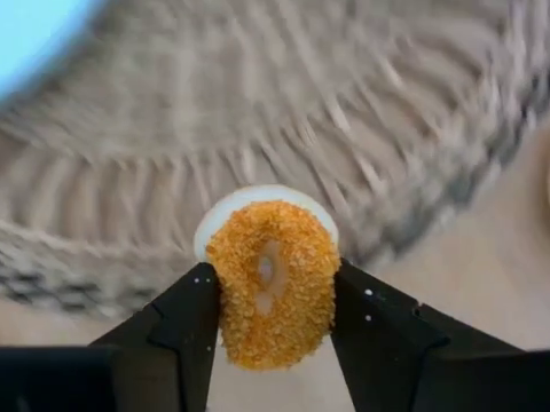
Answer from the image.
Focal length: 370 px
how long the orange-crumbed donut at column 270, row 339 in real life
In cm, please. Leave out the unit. 4.1
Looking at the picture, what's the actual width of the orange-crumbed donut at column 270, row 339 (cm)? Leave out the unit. 2.9
